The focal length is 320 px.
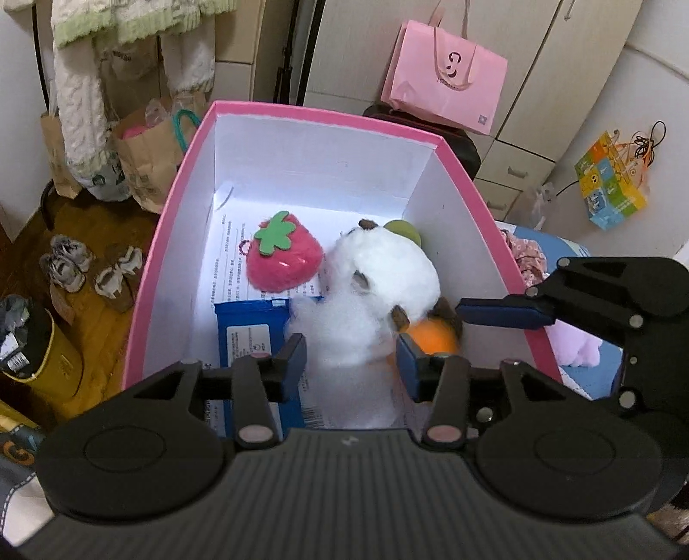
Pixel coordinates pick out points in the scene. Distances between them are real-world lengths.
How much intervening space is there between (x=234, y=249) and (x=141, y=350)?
0.168m

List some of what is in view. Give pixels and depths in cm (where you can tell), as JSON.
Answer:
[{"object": "pink paper bag", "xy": [448, 86], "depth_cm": 74.0}, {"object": "yellow bin", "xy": [46, 363]}, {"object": "pink strawberry plush", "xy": [284, 254], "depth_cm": 23.2}, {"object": "white animal plush", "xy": [388, 267], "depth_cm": 20.6}, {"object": "blue packet", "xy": [250, 332], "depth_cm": 21.2}, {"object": "pink box", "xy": [327, 116], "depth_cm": 24.2}]

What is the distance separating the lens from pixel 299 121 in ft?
0.791

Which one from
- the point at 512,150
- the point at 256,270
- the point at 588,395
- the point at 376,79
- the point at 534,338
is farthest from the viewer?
the point at 512,150

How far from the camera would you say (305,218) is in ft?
1.008

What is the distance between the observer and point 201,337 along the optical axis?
20.8 cm

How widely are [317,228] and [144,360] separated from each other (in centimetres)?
21.6

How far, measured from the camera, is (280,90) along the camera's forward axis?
1050 millimetres

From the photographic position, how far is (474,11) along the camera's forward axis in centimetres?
64.6

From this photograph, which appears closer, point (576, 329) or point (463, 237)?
point (463, 237)

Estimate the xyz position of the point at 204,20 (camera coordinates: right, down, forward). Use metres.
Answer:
(-0.421, -0.720, 0.665)

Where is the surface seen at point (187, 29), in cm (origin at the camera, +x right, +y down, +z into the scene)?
(-41.1, -60.4, 57.9)

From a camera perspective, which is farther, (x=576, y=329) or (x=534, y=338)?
(x=576, y=329)

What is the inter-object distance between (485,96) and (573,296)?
83.7cm

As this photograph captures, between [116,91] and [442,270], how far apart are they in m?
1.246

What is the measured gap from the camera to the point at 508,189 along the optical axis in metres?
1.189

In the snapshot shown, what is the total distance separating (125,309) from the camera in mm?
826

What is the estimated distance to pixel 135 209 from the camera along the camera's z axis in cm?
103.7
